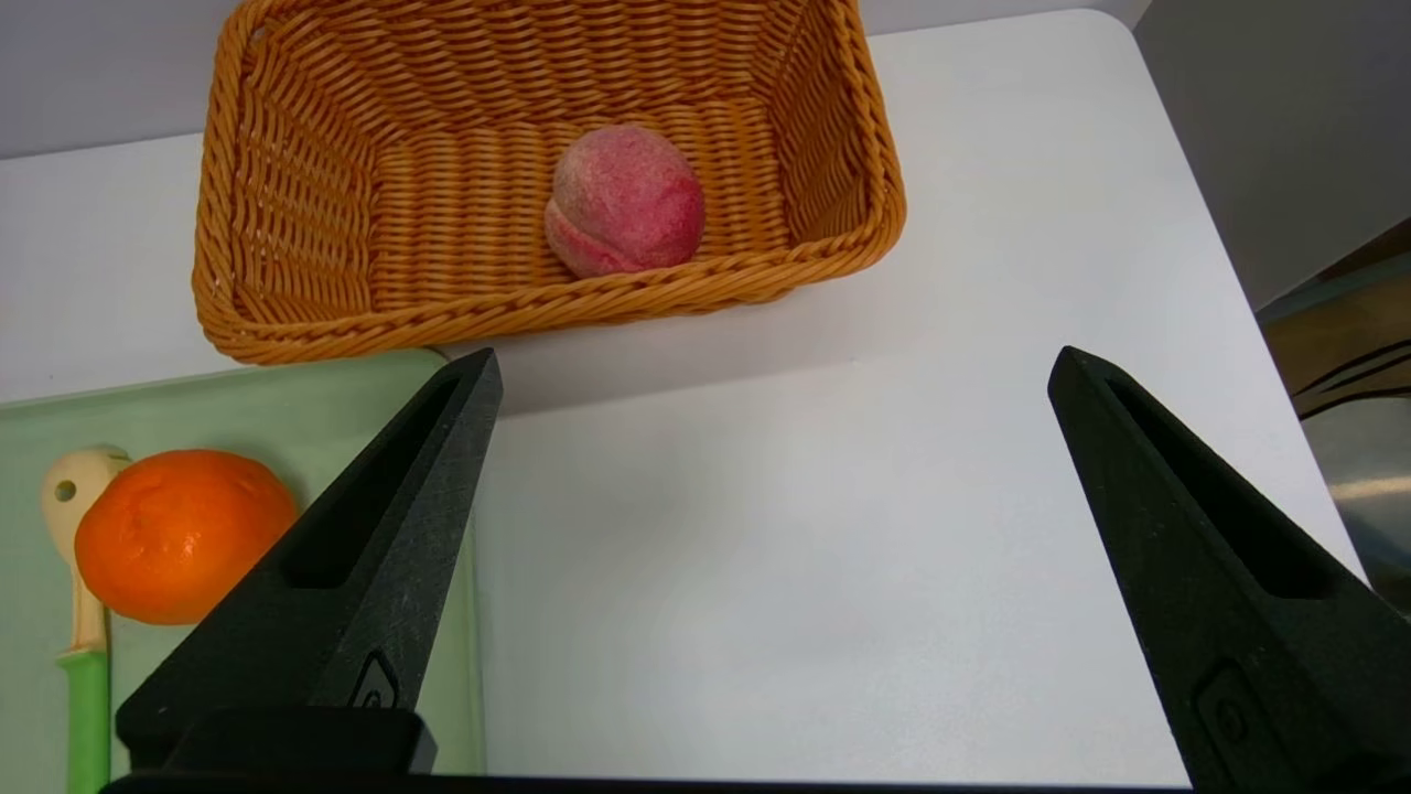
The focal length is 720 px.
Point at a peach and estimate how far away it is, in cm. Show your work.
Pixel: (627, 199)
Endpoints: (545, 208), (701, 189)
Apparent size = √((701 − 545)² + (208 − 189)²) = 157 px
Actual size ≈ 7.2 cm
Distance from the camera = focal length × actual size ÷ apparent size = 720 × 7.2 ÷ 157 = 33.0 cm
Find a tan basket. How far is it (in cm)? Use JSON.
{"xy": [332, 165], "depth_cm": 37.0}
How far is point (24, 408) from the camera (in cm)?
36.1
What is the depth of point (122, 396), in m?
0.363
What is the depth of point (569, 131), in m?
0.402
